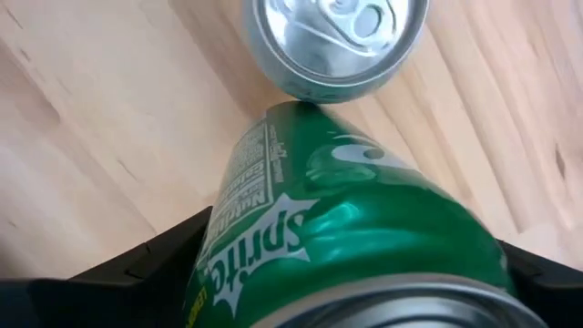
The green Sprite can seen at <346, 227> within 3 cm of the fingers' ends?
nope
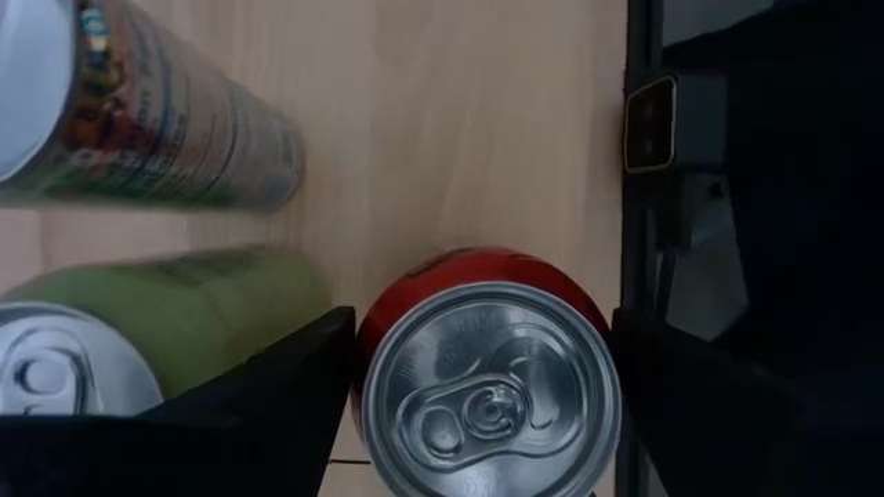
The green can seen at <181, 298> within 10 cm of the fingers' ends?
yep
